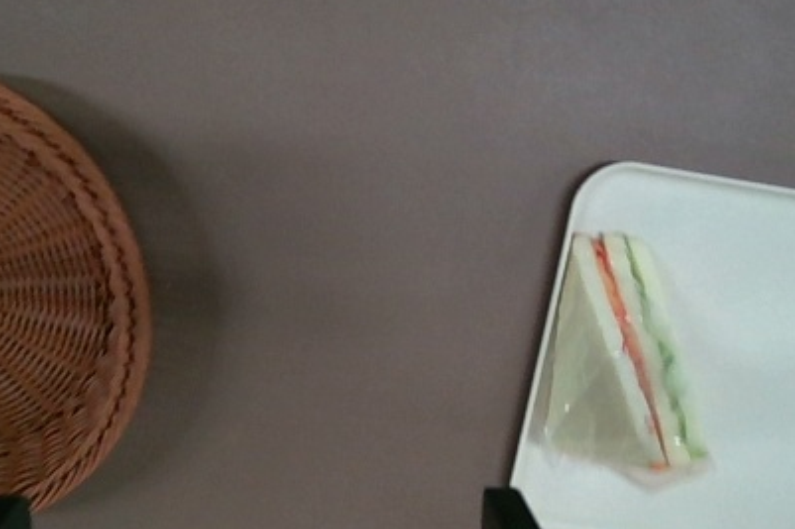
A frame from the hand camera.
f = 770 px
- Which vertical edge of the picture, left or right, is furthest from the sandwich?
= left
- If the sandwich were pushed directly toward the centre of the photo, which way would it move in the image, right or left?
= left
